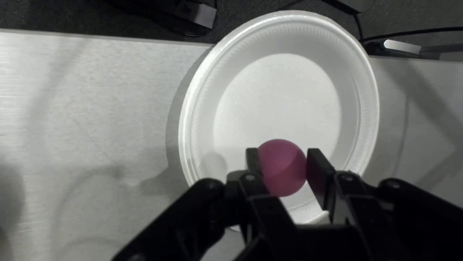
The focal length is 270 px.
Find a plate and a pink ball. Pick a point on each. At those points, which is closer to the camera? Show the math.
Plate: pixel (283, 82), depth ~ 27.4 cm
Pink ball: pixel (282, 157), depth ~ 18.4 cm
Depths: 18.4 < 27.4
Closer: pink ball
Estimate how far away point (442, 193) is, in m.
0.41
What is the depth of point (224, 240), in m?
0.29
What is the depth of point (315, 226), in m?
0.10
